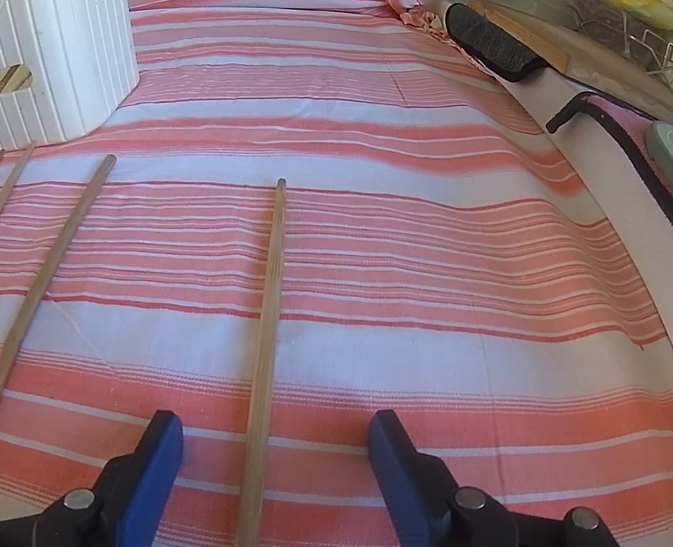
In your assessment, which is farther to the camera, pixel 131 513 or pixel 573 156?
pixel 573 156

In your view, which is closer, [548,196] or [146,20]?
[548,196]

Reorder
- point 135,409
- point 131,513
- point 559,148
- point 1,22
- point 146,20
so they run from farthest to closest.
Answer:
point 146,20, point 559,148, point 1,22, point 135,409, point 131,513

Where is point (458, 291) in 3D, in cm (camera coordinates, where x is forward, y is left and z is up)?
(16.4, -5.0, -0.7)

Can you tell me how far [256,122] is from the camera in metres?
0.249

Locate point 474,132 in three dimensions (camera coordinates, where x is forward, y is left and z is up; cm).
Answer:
(25.1, -9.4, 9.3)

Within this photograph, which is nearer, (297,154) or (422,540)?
(422,540)

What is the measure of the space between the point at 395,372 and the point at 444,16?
561mm

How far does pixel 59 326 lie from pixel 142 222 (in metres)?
0.066

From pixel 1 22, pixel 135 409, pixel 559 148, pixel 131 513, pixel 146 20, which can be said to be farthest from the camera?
pixel 146 20

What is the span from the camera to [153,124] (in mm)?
244

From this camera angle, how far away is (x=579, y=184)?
0.752 ft

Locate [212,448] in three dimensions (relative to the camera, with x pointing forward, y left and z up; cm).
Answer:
(11.0, 3.6, -5.2)

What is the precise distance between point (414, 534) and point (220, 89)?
1.008 feet

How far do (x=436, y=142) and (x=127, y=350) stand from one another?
0.696 ft

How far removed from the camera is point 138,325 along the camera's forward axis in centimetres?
13.7

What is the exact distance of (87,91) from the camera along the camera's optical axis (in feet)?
0.730

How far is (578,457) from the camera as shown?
116 mm

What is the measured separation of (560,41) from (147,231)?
370 millimetres

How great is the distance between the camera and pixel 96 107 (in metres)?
0.236

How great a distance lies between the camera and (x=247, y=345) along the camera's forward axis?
13.7 cm

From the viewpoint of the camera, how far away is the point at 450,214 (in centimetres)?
19.9

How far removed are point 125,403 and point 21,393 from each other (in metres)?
0.043
